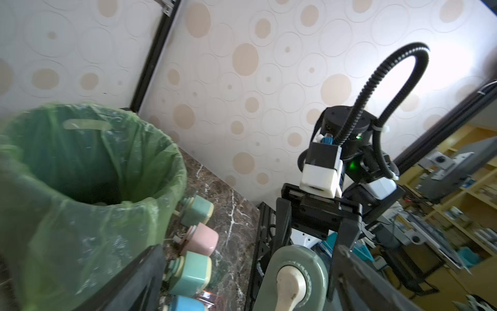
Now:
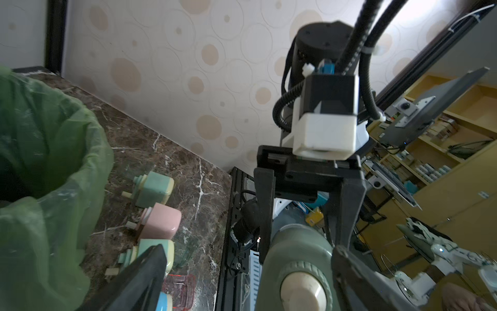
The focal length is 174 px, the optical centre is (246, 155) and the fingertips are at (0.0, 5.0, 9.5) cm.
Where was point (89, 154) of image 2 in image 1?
[178, 174]
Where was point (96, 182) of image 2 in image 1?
[181, 194]
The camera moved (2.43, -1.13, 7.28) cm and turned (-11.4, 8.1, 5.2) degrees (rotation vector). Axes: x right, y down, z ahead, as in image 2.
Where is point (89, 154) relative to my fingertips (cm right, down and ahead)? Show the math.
Same point in image 1: (178, 174)
Lens distortion: small
Corrected for the turn = (178, 174) rotated by (11.4, -8.1, -5.2) degrees = (149, 147)
Shift in x = 149 − 89 = 60 px
Pixels from centre = 149 − 246 = -97 px
Depth = (focal length × move right − pixels from centre × move ahead) ÷ shift = (174 × 2.43 − (-97) × 7.28) ÷ 60 = (422.82 − (-706.16)) ÷ 60 = 1128.98 ÷ 60 = 18.8 cm
Right of the camera = (x − centre x) × depth ÷ focal length = (89 − 246) × 18.8 ÷ 174 = -17.0 cm
Down from the camera = (y − centre y) × depth ÷ focal length = (154 − 155) × 18.8 ÷ 174 = -0.1 cm
From the fingertips = (right, down, depth) − fingertips = (-17.0, -0.1, 18.8) − (0.0, 5.0, 9.5) = (-17.0, -5.1, 9.3) cm
Between the fingers? no
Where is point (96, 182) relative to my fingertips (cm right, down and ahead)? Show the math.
Same point in image 1: (181, 194)
Lens distortion: small
Corrected for the turn = (181, 194) rotated by (11.4, -8.1, -5.2) degrees = (156, 167)
Shift in x = 156 − 96 = 60 px
Pixels from centre = 156 − 246 = -90 px
Depth = (focal length × move right − pixels from centre × move ahead) ÷ shift = (174 × 2.43 − (-90) × 7.28) ÷ 60 = (422.82 − (-655.2)) ÷ 60 = 1078.02 ÷ 60 = 18.0 cm
Right of the camera ≈ -15.6 cm
Down from the camera ≈ 2.6 cm
From the fingertips = (right, down, depth) − fingertips = (-15.6, 2.6, 18.0) − (0.0, 5.0, 9.5) = (-15.6, -2.4, 8.5) cm
Between the fingers? no
